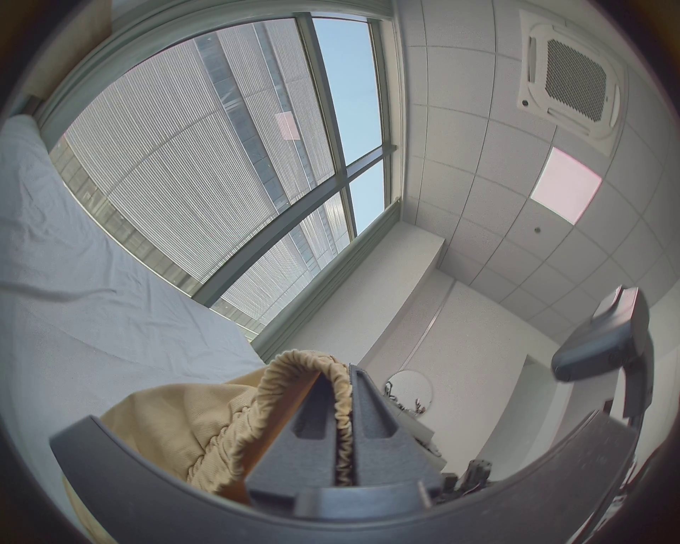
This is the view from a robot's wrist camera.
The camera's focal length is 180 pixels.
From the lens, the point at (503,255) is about 1901 millimeters away.
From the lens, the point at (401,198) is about 2497 millimeters away.
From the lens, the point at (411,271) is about 2328 millimeters away.
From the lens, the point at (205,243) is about 1090 millimeters away.
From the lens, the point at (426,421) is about 1913 millimeters away.
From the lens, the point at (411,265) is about 2374 millimeters away.
